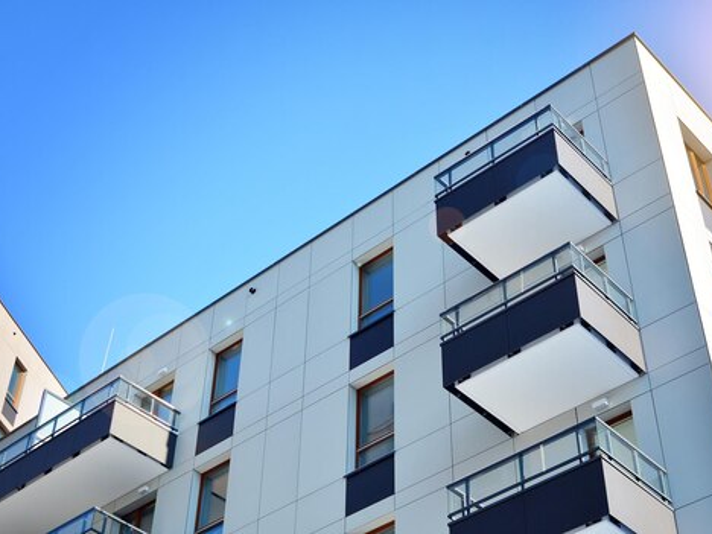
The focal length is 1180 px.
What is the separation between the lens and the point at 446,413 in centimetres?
2061

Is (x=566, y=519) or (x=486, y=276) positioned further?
(x=486, y=276)

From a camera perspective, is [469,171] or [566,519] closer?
[566,519]

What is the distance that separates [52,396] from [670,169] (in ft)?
52.2

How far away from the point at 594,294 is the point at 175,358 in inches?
515

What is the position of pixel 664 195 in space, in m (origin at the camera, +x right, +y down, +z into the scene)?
(5.22, -1.21, 19.94)

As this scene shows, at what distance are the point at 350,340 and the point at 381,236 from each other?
2555mm

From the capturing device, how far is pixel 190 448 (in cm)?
2579

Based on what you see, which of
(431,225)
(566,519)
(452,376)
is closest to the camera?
(566,519)

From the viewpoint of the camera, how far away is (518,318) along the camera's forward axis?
736 inches

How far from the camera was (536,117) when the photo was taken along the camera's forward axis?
21223 millimetres

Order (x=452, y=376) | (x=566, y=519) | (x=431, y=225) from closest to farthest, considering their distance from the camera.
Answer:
(x=566, y=519)
(x=452, y=376)
(x=431, y=225)

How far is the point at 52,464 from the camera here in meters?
25.9

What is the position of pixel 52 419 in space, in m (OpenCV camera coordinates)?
(-6.98, 3.50, 27.05)

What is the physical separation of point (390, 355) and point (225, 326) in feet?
20.5

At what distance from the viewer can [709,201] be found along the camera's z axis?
70.6 ft

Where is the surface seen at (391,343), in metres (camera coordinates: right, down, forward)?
(0.69, 1.47, 22.78)

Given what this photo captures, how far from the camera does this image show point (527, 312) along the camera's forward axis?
61.1 feet

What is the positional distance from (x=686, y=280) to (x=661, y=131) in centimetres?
366

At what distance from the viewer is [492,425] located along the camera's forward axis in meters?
19.7

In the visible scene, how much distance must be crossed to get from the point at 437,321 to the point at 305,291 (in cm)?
465

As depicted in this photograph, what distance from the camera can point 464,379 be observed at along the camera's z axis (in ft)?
61.8
